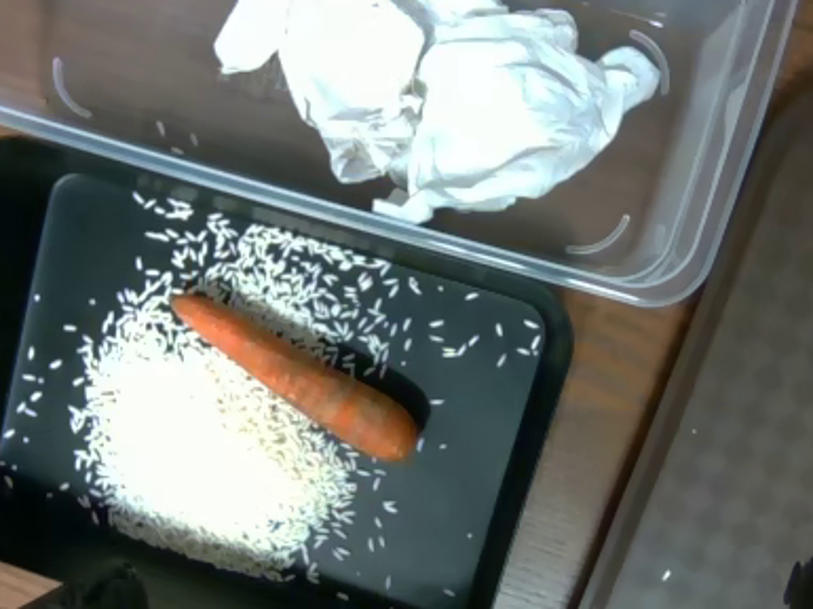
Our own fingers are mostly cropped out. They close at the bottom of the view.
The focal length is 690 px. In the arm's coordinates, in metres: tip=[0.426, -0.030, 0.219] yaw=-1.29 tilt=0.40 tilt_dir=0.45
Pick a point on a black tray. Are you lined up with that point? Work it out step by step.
Black tray: at (51, 223)
Where the gripper would land: (496, 393)
Error right in the image ≈ -0.218 m
Error up in the image ≈ 0.080 m
Image right, in the arm's axes = (cos(yaw), sin(yaw)) = (cos(-1.29), sin(-1.29)) = (0.277, -0.961)
Image up, in the arm's axes = (-sin(yaw), cos(yaw)) = (0.961, 0.277)
Move = error right · image right + error up · image up = -0.218 · (0.277, -0.961) + 0.080 · (0.961, 0.277) = (0.016, 0.232) m
New position = tip + move = (0.426, -0.030) + (0.016, 0.232) = (0.442, 0.202) m
Distance to move = √(0.016² + 0.232²) = 0.233 m
Lined up (within 0.02 m)? 0.233 ≥ 0.02, so no
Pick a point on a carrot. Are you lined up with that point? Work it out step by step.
Carrot: at (343, 404)
Where the gripper would land: (496, 393)
Error right in the image ≈ -0.066 m
Error up in the image ≈ -0.003 m
Image right, in the arm's axes = (cos(yaw), sin(yaw)) = (cos(-1.29), sin(-1.29)) = (0.277, -0.961)
Image up, in the arm's axes = (-sin(yaw), cos(yaw)) = (0.961, 0.277)
Move = error right · image right + error up · image up = -0.066 · (0.277, -0.961) + (-0.003) · (0.961, 0.277) = (-0.021, 0.063) m
New position = tip + move = (0.426, -0.030) + (-0.021, 0.063) = (0.405, 0.033) m
Distance to move = √((-0.021)² + 0.063²) = 0.066 m
Lined up (within 0.02 m)? 0.066 ≥ 0.02, so no
